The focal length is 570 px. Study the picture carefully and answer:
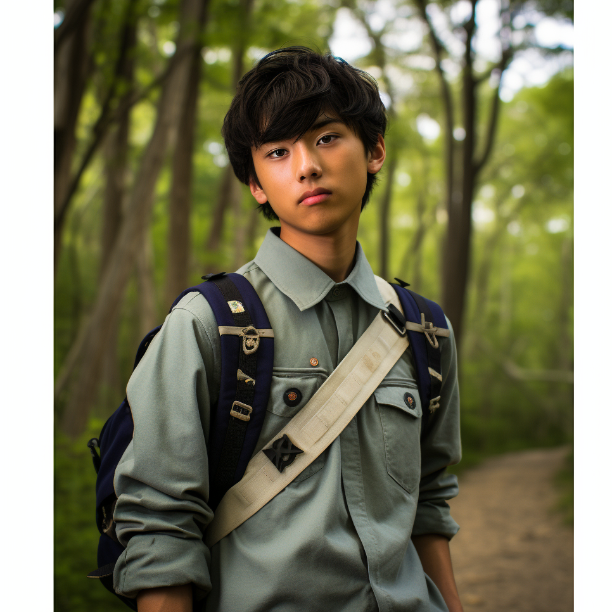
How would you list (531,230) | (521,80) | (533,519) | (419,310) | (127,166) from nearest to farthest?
(419,310), (533,519), (127,166), (521,80), (531,230)

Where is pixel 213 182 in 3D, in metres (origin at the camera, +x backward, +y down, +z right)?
(-18.41, -3.96, -2.96)

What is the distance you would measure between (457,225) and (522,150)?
9.01 m

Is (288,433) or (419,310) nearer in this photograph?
(288,433)

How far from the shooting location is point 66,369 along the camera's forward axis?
5606 mm

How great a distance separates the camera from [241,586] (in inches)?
55.8

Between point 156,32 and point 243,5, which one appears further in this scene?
point 156,32

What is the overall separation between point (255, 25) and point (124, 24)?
9.12 ft

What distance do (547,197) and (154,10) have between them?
14385 mm

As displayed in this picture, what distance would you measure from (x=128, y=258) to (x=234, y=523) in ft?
15.1

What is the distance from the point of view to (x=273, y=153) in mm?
1642

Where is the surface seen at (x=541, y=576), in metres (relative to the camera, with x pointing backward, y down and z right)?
(-6.17, 2.92, 2.54)

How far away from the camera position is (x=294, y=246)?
1738 millimetres

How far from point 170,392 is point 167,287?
6785 millimetres

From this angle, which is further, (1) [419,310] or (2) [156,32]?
(2) [156,32]

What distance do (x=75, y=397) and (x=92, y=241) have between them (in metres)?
17.5

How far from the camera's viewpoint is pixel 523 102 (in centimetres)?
1767

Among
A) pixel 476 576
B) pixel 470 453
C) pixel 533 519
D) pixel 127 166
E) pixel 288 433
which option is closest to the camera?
pixel 288 433

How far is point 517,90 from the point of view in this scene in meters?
16.2

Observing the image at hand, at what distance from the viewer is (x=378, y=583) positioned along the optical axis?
147 centimetres

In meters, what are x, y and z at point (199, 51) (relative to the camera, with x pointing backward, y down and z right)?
(-6.98, -3.11, -1.30)

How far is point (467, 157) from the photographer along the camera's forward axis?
879cm

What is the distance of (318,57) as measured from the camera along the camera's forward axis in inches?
68.6
